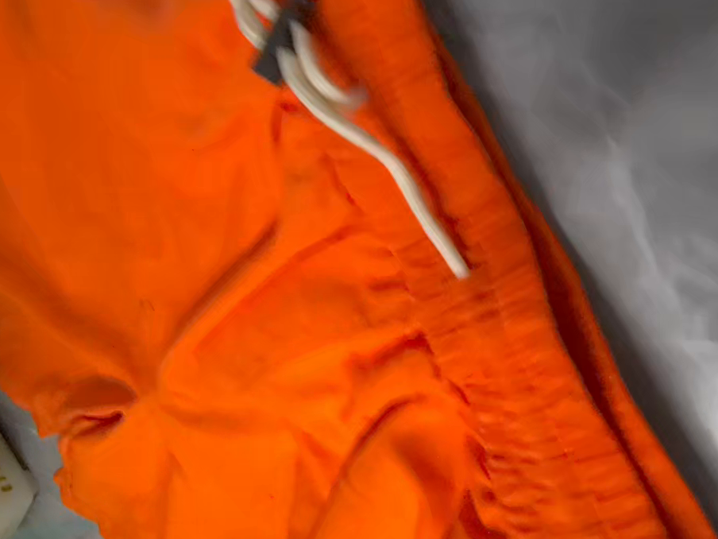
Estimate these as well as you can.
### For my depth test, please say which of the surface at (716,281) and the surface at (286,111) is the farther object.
surface at (286,111)

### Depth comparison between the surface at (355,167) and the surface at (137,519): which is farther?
surface at (137,519)

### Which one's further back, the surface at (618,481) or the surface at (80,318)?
surface at (80,318)

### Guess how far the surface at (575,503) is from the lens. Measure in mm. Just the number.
132

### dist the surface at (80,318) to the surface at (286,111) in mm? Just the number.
263

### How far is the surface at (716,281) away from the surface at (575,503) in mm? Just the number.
67

